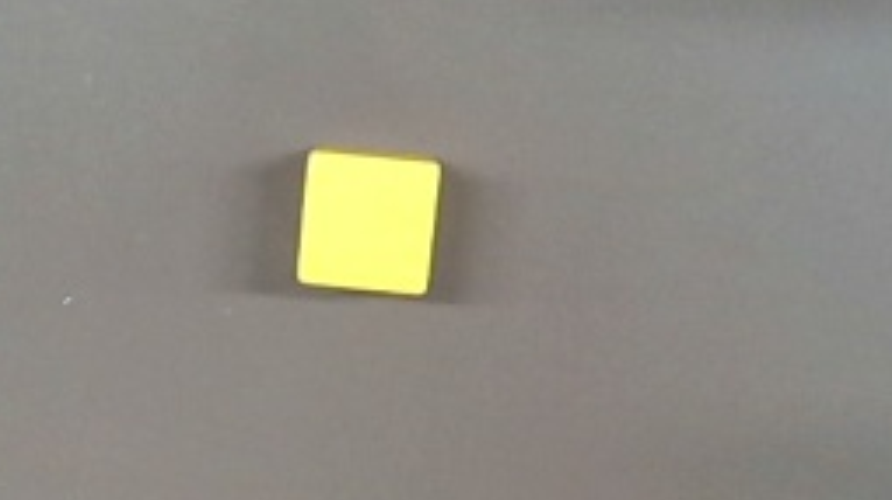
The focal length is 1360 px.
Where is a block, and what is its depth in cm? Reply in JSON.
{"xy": [369, 204], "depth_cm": 51.2}
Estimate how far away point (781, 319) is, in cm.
55.8
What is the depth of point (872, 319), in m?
0.556
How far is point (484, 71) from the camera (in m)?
0.540
